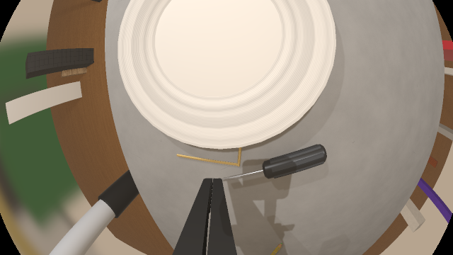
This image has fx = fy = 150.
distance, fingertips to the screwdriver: 3.4 inches
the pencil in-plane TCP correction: 4.6 inches to the right, then 9.8 inches down
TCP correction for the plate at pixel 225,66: 0.4 inches to the right, then 3.4 inches up
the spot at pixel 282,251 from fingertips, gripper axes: 5.5 inches to the right, then 10.8 inches down, then 1.8 inches forward
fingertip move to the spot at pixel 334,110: 5.3 inches to the right, then 1.9 inches up, then 1.7 inches forward
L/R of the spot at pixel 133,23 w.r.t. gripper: Left
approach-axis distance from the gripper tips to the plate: 2.5 inches
